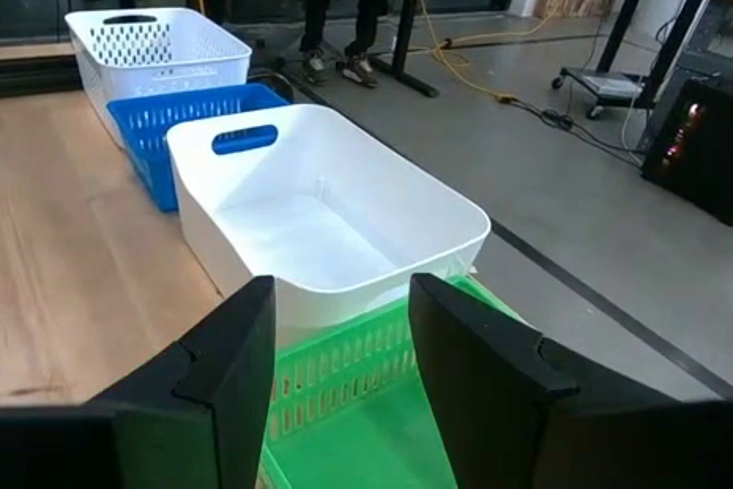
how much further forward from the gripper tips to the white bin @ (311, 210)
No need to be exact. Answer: 0.30 meters.
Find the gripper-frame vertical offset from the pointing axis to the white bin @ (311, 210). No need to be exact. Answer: Down by 0.10 meters.
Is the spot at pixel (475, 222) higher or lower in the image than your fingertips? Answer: Higher.
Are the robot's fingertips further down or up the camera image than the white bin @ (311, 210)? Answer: Down.
